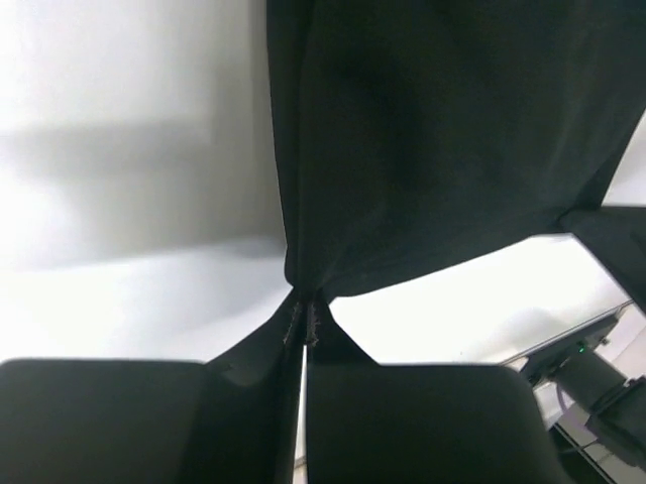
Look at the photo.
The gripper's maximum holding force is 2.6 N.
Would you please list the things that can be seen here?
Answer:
A black cloth, a white surface, two dark gripper fingers, and some dark equipment with cables.
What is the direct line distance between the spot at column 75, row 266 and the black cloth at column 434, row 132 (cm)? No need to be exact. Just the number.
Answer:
14
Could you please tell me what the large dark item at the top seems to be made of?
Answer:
It seems to be made of fabric.
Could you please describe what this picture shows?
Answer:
A close-up view from a gripper shows its dark fingers at the edge of a piece of black fabric on a bright white surface, with some dark equipment in the lower right corner.
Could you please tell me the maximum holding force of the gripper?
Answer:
2.6 N
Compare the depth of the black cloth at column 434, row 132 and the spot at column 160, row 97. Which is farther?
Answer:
black cloth at column 434, row 132
